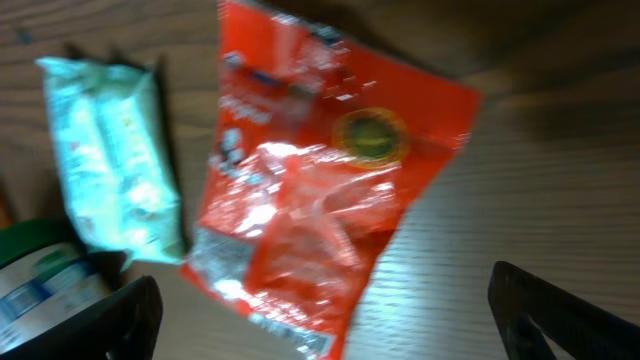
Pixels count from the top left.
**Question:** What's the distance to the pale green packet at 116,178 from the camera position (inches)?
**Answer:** 7.7

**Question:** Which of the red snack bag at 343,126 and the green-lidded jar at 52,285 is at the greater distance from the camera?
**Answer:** green-lidded jar

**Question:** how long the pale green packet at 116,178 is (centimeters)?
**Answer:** 12.4

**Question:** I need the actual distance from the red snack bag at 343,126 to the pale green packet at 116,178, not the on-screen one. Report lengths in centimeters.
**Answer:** 14.8

